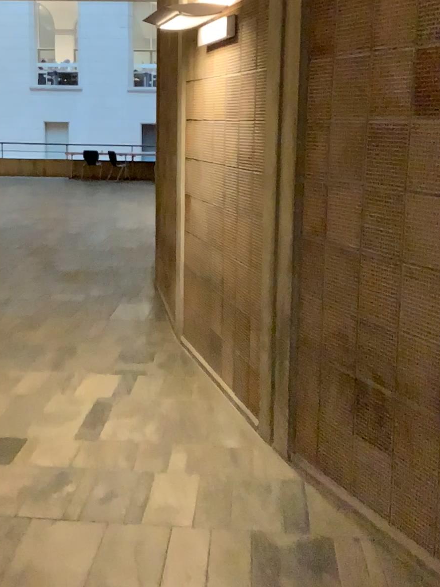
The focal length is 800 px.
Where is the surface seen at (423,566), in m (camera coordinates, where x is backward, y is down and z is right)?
(-2.87, 0.94, 0.70)

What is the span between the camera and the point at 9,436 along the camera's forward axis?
12.8ft

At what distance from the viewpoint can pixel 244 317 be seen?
13.9 ft

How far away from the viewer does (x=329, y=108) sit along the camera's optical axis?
10.7 feet

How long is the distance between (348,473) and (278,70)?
1814mm

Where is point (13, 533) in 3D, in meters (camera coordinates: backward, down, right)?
(-3.04, 0.90, -0.78)

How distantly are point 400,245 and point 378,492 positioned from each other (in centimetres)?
96

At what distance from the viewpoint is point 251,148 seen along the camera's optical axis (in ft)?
13.2

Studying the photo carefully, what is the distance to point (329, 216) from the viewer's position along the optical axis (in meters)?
3.31

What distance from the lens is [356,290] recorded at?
317cm

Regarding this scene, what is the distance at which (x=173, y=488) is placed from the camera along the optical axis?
3.46m

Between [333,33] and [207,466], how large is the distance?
1.97m

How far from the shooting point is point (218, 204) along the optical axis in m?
4.61

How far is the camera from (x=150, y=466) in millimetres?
3663

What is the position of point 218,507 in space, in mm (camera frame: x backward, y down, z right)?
(-3314, 866, -9)
